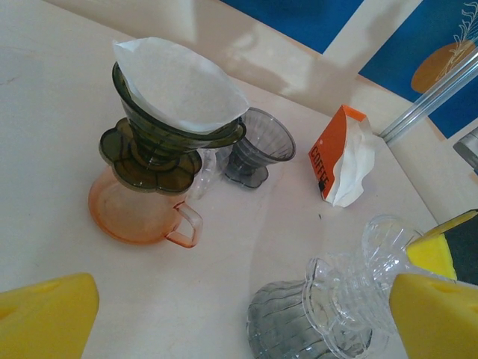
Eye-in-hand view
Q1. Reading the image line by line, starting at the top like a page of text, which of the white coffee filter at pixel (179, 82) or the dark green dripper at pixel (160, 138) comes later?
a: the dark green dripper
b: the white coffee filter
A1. a

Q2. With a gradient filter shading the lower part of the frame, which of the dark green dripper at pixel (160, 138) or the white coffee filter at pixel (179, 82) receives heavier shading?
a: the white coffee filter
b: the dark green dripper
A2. b

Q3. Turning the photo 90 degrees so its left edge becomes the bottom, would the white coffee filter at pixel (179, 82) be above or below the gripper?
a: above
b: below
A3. b

